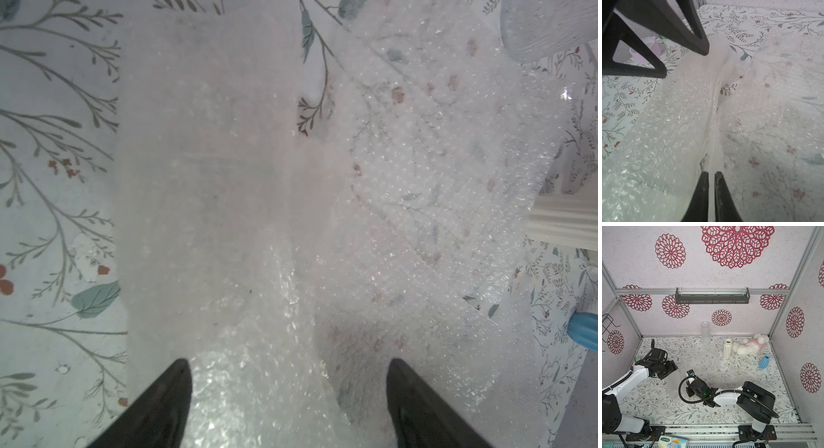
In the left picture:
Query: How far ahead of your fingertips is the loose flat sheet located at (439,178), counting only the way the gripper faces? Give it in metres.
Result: 0.183 metres
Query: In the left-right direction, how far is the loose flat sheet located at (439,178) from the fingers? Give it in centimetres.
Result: right 14.6 centimetres
